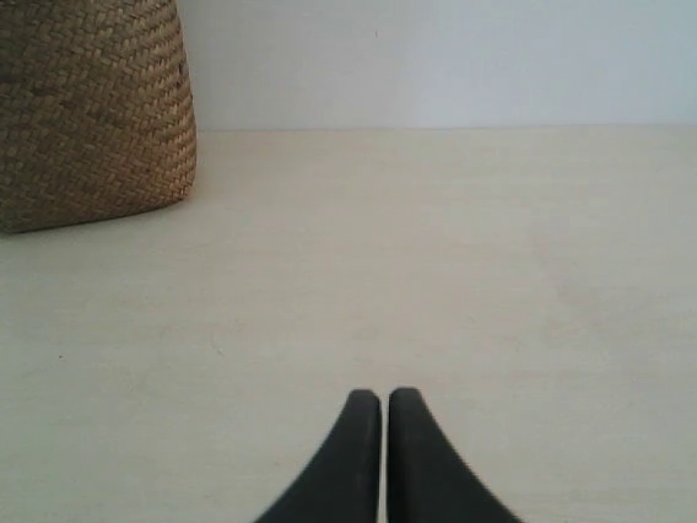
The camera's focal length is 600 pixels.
Query: what move, relative to the hand itself, reaches the basket @ (92, 111)
[millimetres] Answer in JSON. Count right and up and forward as positive.
Result: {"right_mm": -215, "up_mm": 25, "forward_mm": 362}
